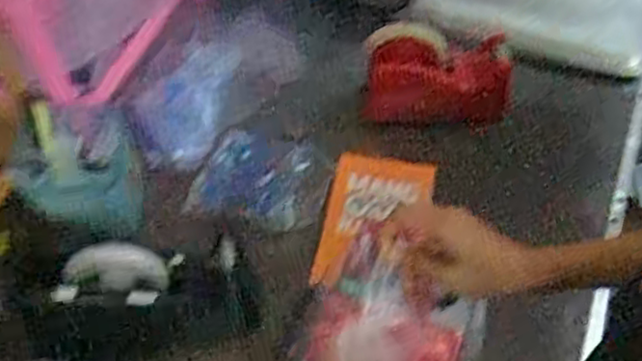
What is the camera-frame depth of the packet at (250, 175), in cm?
73.3
